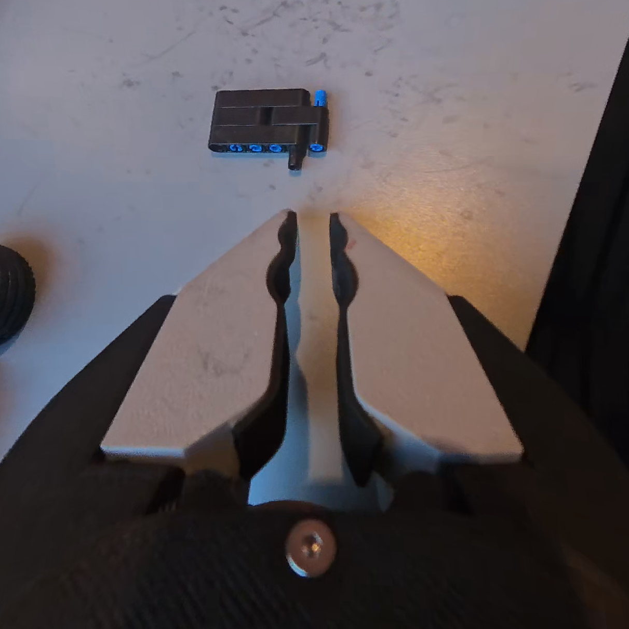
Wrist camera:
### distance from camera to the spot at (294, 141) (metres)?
About 0.150 metres from the camera.

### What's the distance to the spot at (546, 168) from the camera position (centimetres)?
About 14.1 centimetres from the camera.

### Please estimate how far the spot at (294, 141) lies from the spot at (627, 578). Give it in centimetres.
14.3 centimetres

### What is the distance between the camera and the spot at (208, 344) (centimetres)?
That's 8.4 centimetres.

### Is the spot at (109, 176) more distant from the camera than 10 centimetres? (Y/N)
Y.

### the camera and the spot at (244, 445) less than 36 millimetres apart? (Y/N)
N.

